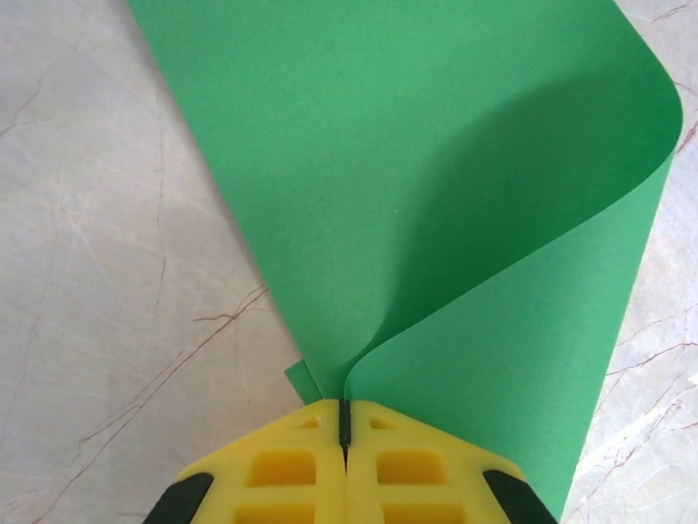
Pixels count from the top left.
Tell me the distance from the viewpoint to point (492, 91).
97 mm
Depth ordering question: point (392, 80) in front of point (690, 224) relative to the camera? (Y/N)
Y
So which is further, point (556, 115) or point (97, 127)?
point (556, 115)
